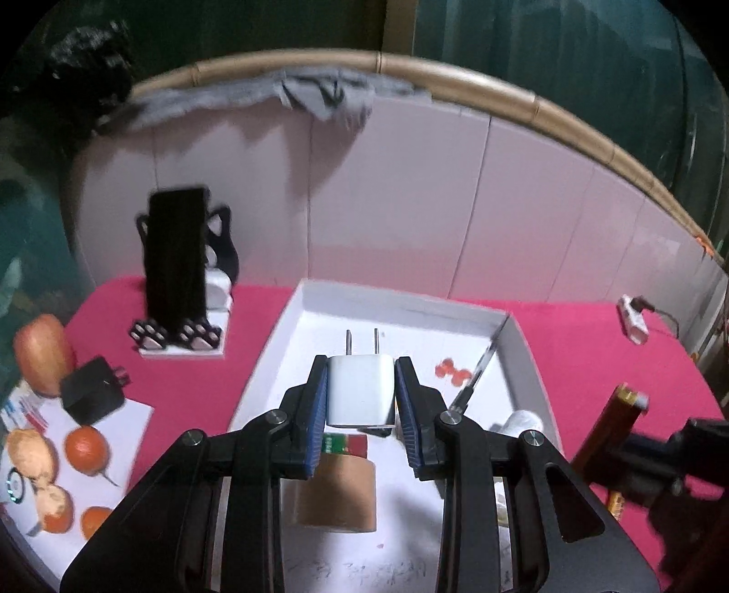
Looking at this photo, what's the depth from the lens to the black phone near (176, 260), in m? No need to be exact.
0.24 m
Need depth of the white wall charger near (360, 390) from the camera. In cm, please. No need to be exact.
10 cm
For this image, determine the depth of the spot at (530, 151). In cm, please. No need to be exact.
27 cm
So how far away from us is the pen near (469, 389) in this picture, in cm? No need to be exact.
25 cm
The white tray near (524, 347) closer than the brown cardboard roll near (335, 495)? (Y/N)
N
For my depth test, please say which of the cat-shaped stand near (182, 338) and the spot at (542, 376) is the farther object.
The spot at (542, 376)
